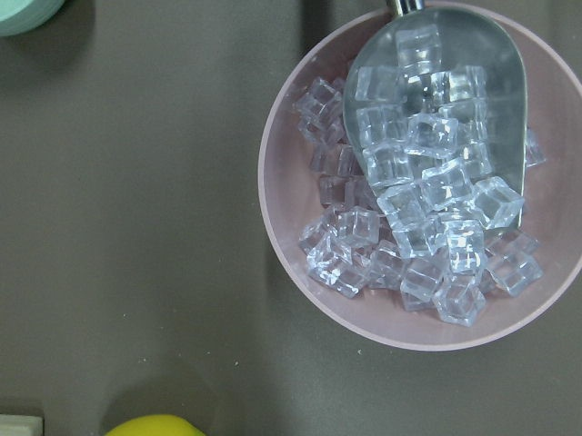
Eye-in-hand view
1. How far is the point at (2, 363) located from the point at (363, 322)? Answer in inches. Round it. Format: JSON
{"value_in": 12}
2. What's the range from the camera to the point at (527, 276)? Answer in inches. Round it. Format: JSON
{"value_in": 10}
3. Roughly how far is the point at (25, 241) from the point at (442, 30) in the actual scene? Answer in inches. Round it. Format: JSON
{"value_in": 13}
4. Please report the distance between the lens and the point at (363, 322). Answer in inches. Round it. Format: JSON
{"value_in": 10}
